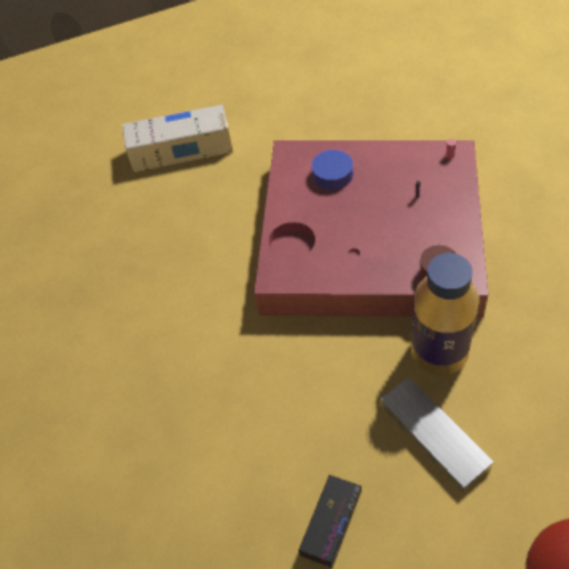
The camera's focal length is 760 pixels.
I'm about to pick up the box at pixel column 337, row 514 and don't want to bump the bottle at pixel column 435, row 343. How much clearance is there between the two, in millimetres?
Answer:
107 millimeters
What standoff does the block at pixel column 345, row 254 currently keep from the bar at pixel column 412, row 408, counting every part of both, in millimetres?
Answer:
61 millimeters
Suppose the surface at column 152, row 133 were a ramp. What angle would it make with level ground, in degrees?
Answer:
1 degree
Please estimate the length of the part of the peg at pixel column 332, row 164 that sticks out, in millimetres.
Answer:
13 millimeters
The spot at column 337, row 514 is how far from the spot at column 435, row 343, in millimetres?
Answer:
136 millimeters
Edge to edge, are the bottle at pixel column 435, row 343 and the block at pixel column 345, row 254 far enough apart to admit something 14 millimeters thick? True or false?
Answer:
False
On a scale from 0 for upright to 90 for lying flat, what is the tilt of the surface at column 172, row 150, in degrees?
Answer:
0 degrees
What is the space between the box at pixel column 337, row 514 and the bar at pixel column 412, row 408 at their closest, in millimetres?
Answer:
53 millimeters
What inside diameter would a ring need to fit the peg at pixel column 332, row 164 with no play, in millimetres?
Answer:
36 millimeters
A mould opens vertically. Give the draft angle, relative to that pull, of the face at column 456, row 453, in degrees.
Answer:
90 degrees
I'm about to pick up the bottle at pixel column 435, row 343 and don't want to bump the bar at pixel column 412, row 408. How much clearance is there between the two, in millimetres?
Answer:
17 millimeters
